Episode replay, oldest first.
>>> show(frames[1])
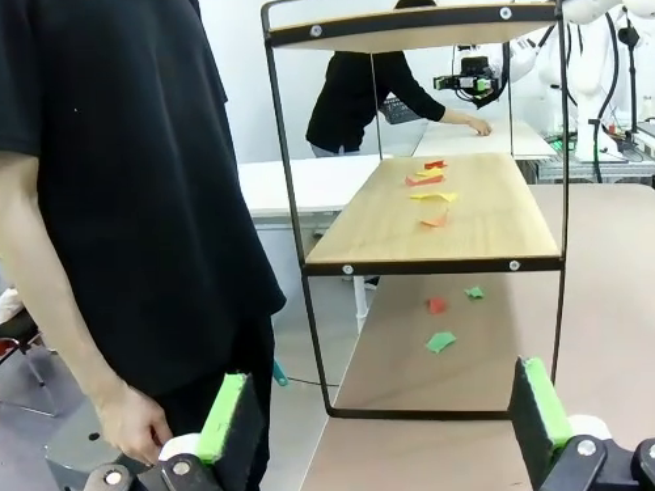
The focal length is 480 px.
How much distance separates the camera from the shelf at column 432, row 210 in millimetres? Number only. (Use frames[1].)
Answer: 453
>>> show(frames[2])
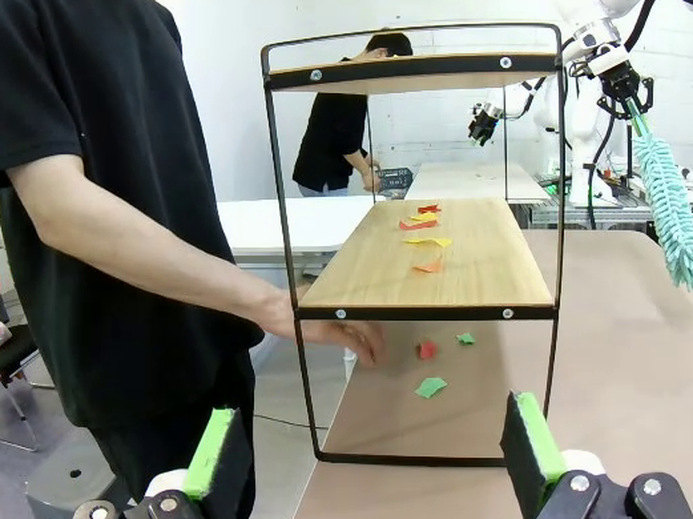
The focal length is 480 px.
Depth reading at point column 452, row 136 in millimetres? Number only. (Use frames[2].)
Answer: 3363
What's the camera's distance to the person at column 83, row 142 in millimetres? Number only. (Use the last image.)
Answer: 430
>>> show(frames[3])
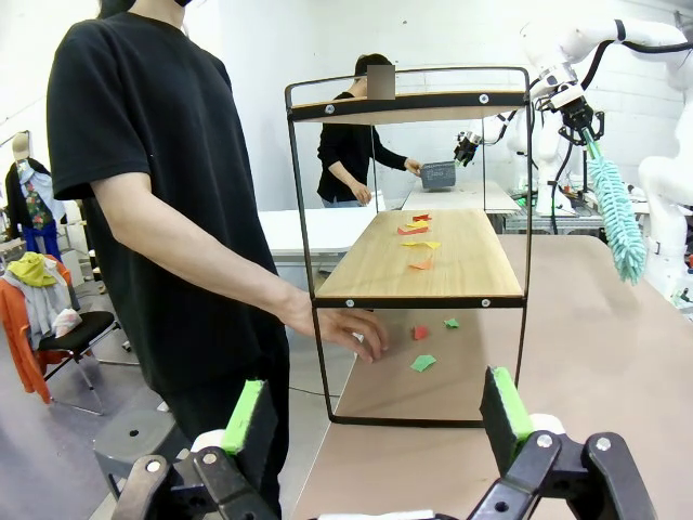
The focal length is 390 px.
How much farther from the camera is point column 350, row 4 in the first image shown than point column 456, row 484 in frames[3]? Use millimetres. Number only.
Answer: 2893
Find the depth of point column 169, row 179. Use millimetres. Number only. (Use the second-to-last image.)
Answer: 562
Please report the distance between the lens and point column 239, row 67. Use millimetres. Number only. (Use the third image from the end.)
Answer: 2292
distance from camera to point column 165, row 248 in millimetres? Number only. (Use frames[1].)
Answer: 515
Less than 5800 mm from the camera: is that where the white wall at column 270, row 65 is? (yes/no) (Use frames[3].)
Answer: Yes
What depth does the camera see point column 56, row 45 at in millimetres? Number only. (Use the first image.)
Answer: 393
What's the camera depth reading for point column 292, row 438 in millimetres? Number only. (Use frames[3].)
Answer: 1568
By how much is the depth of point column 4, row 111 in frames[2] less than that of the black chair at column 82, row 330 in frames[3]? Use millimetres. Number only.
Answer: 1287
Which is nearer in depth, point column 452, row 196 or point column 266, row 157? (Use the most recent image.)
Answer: point column 452, row 196
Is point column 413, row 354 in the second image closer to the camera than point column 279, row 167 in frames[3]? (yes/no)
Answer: Yes
